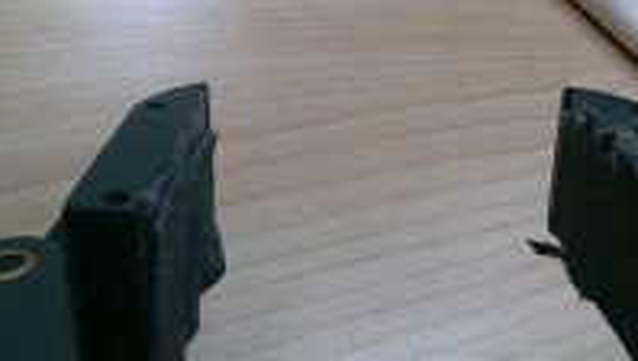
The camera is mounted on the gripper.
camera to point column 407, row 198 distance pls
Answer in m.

0.157 m

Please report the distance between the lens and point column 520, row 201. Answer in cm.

16.6 cm

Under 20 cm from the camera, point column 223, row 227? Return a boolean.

true

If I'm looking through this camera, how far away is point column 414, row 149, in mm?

167 mm

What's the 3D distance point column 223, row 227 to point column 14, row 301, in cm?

7.7 cm

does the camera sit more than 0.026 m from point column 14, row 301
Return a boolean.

true

